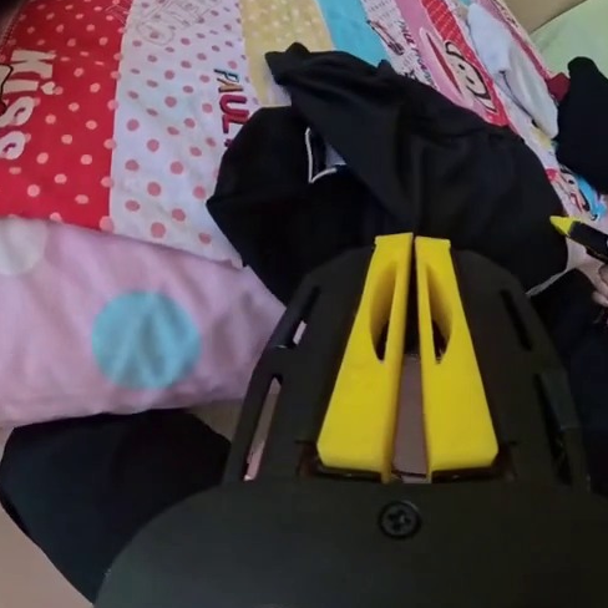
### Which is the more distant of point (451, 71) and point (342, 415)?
point (451, 71)

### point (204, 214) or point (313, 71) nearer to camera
point (204, 214)

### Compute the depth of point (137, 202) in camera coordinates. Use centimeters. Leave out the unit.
21.0

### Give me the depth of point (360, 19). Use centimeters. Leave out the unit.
43.1

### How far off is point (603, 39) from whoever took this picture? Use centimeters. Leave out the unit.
118.6

